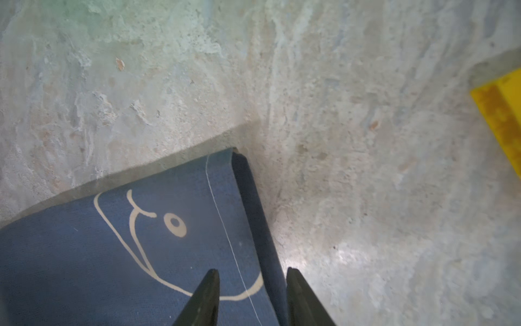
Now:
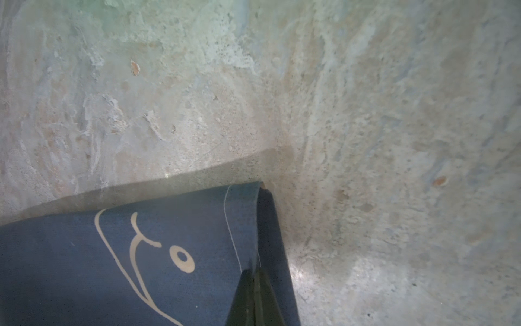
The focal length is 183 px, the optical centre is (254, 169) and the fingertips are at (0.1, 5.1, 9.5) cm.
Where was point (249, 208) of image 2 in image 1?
[226, 169]
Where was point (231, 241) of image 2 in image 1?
[213, 202]
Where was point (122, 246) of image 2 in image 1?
[122, 222]
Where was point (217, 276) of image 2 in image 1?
[206, 236]
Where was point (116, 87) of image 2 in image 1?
[104, 83]
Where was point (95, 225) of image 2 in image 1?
[95, 207]
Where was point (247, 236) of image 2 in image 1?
[227, 194]
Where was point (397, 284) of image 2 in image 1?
[353, 217]
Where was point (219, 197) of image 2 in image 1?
[201, 166]
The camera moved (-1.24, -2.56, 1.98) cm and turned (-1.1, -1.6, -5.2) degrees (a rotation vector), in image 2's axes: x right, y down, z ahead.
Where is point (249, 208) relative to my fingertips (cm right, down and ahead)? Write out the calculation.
In image 1: (226, 169)
Lens distortion: small
Without the rotation = (226, 169) rotated by (1.1, 1.6, 5.2) degrees = (231, 163)
Shift in y = 163 - 208 = -45 px
Pixels from centre = 163 - 169 = -6 px
Depth = (focal length * move down - pixels from centre * move ahead) / shift = (183 * (-2.56) - (-6) * 1.98) / (-45) = (-468.48 - (-11.88)) / (-45) = -456.6 / (-45) = 10.1 cm
Right of the camera ≈ -0.3 cm
Down from the camera ≈ 2.0 cm
From the fingertips = (right, down, depth) - fingertips = (-0.3, 2.0, 10.1) - (0.1, 5.1, 9.5) = (-0.4, -3.1, 0.6) cm
Would closing now pinch that exact spot? no
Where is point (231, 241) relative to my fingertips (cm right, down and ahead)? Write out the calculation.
In image 1: (213, 202)
Lens distortion: small
Without the rotation = (213, 202) rotated by (1.1, 1.6, 5.2) degrees = (216, 195)
Shift in y = 195 - 241 = -46 px
Pixels from centre = 195 - 169 = 26 px
Depth = (focal length * move down - pixels from centre * move ahead) / shift = (183 * (-2.56) - 26 * 1.98) / (-46) = (-468.48 - 51.48) / (-46) = -519.96 / (-46) = 11.3 cm
Right of the camera ≈ -1.4 cm
Down from the camera ≈ 4.1 cm
From the fingertips = (right, down, depth) - fingertips = (-1.4, 4.1, 11.3) - (0.1, 5.1, 9.5) = (-1.5, -1.0, 1.8) cm
Would closing now pinch that exact spot? no
